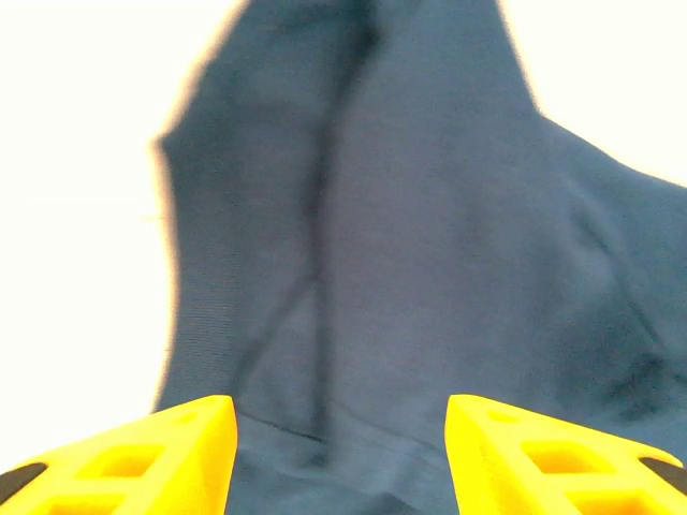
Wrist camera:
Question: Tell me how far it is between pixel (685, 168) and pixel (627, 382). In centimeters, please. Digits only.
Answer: 12.3

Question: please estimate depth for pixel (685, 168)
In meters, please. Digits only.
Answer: 0.233

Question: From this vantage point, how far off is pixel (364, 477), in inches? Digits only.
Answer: 7.1

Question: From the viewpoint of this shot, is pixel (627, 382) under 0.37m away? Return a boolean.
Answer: True

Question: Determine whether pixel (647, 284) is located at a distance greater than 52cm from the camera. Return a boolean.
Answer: False

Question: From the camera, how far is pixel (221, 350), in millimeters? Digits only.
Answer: 160

